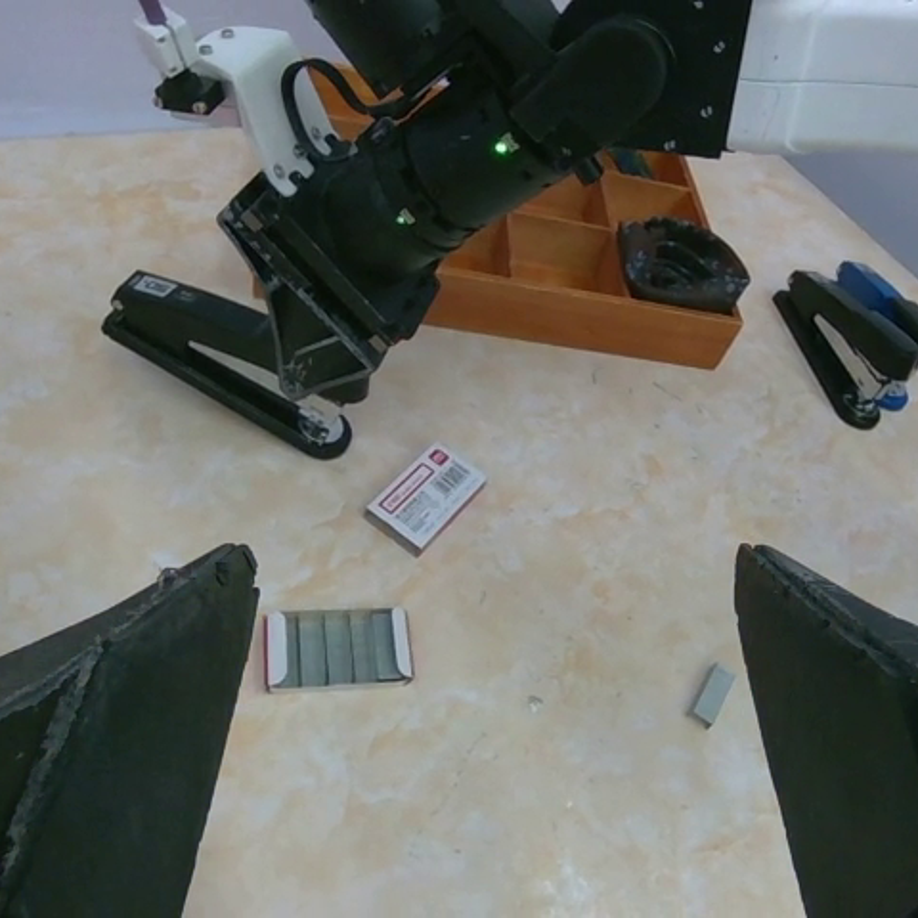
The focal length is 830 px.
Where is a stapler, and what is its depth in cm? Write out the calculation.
Pixel: (865, 333)
Edges: (833, 280), (908, 400)
Apparent size = √((908 − 833)² + (400 − 280)²) = 142 px
Actual size ≈ 11.4 cm
Distance from the camera = focal length × actual size / apparent size = 830 × 11.4 / 142 = 66.6 cm
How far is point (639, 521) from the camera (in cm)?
52.2
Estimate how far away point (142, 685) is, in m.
0.101
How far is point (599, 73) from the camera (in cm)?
26.9
